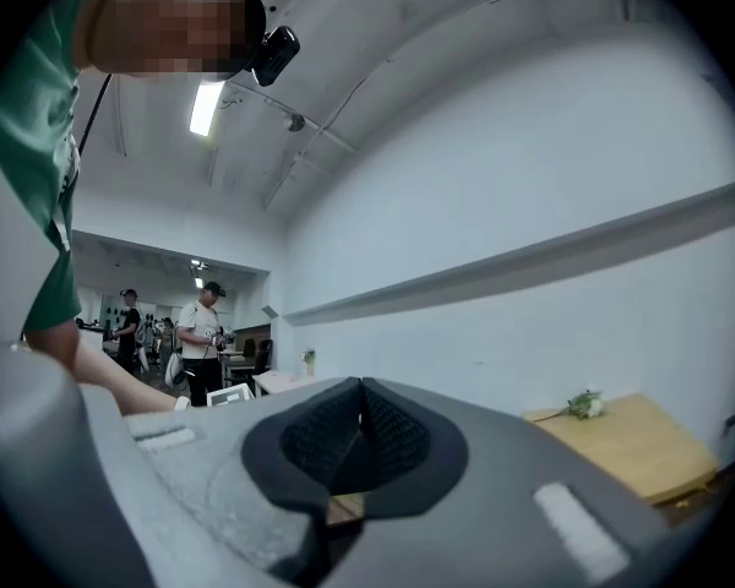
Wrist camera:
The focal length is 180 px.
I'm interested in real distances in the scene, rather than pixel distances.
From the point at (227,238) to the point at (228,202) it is 0.61 metres.
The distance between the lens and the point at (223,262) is 2.15 metres.
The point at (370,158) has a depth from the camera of 1.54 metres.
